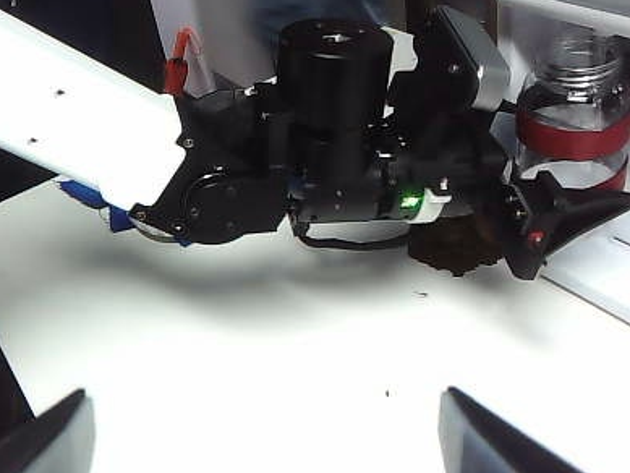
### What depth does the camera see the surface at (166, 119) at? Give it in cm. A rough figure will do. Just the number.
40

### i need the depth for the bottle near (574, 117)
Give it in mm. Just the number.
439

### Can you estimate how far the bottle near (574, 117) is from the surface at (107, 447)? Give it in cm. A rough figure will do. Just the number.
37

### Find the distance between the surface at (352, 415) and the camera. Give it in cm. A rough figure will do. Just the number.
49

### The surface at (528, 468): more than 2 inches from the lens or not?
yes

